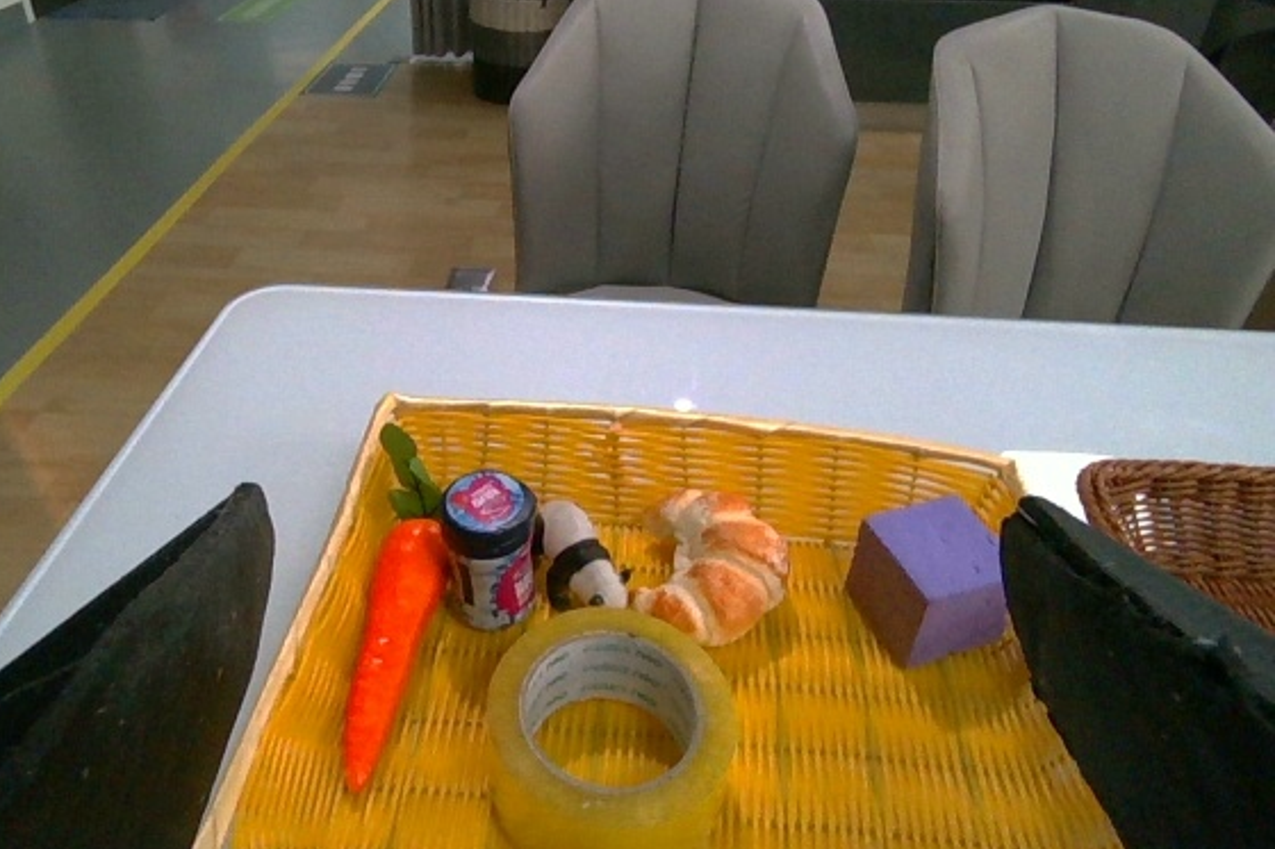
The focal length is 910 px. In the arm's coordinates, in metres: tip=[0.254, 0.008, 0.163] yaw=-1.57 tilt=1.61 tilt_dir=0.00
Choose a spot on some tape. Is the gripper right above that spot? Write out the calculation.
Tape: at (604, 809)
Where the gripper would land: below the image
Gap right in the image ≈ 0.023 m
Gap up in the image ≈ 0.150 m
Image right, in the arm's axes = (cos(yaw), sin(yaw)) = (cos(-1.57), sin(-1.57)) = (0.001, -1.000)
Image up, in the arm's axes = (-sin(yaw), cos(yaw)) = (1.000, 0.001)
Move = gap right × image right + gap up × image up = 0.023 × (0.001, -1.000) + 0.150 × (1.000, 0.001) = (0.150, -0.023) m
Goal = tip + move = (0.254, 0.008) + (0.150, -0.023) = (0.404, -0.015) m
Length of the move = √(0.150² + (-0.023)²) = 0.152 m
Lined up (within 0.02 m)? 0.152 ≥ 0.02, so no
